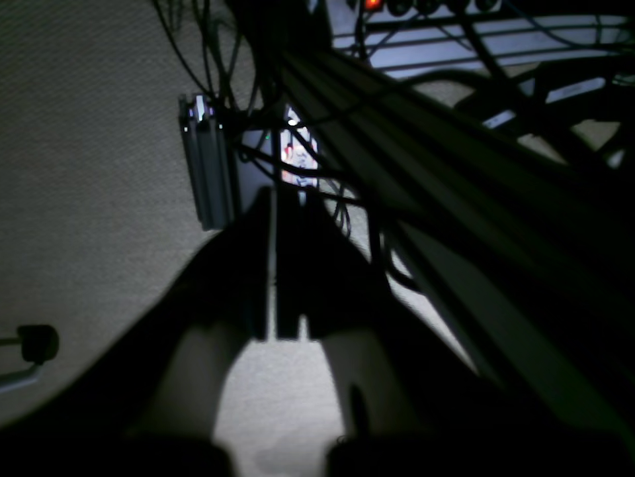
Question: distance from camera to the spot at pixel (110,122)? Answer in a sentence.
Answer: It's roughly 522 millimetres from the lens.

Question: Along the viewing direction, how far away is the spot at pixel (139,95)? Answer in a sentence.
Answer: I'd estimate 512 millimetres.

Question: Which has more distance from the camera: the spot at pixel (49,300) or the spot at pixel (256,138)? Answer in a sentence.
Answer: The more distant is the spot at pixel (49,300).

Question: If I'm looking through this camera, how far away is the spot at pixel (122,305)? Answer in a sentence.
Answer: Its depth is about 714 millimetres.

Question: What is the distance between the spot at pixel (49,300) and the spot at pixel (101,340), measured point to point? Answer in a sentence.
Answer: I get 144 millimetres.

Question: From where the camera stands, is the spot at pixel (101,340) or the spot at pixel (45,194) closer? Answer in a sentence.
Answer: The closer one is the spot at pixel (45,194).

